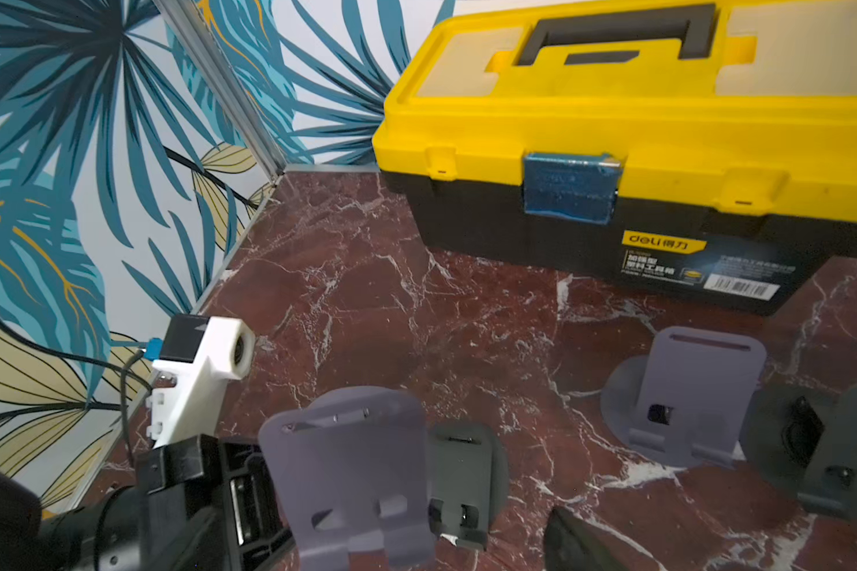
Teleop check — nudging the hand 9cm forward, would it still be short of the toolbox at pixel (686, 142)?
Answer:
yes
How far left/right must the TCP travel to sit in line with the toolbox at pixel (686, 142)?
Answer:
192mm right
